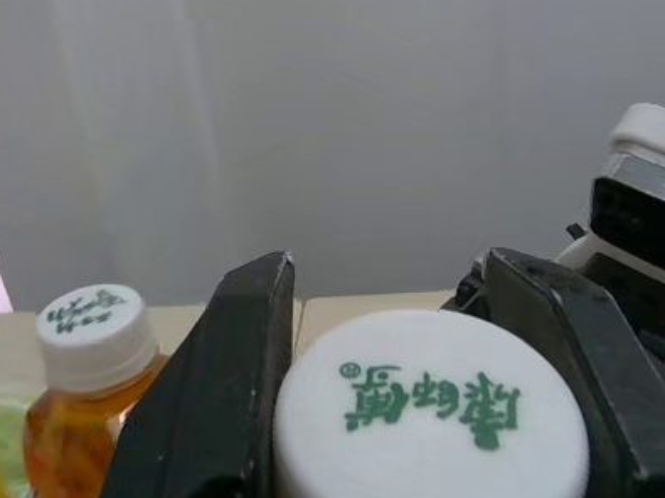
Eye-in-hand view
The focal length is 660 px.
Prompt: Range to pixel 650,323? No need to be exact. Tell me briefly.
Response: It's 8 inches away.

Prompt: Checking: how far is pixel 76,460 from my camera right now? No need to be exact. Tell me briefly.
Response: Depth: 7 inches.

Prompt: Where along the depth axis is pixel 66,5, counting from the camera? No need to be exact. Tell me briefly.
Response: I'd say 32 inches.

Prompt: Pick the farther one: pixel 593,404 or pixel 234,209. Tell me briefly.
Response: Pixel 234,209 is the more distant one.

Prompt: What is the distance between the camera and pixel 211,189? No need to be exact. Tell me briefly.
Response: Somewhere near 38 inches.

